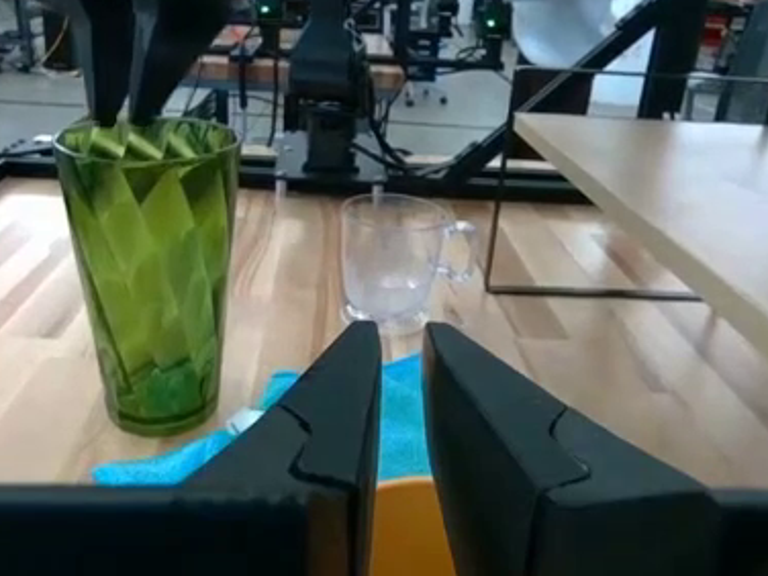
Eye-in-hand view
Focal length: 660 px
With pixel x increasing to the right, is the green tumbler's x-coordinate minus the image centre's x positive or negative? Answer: negative
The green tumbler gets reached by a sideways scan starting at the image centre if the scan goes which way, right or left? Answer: left
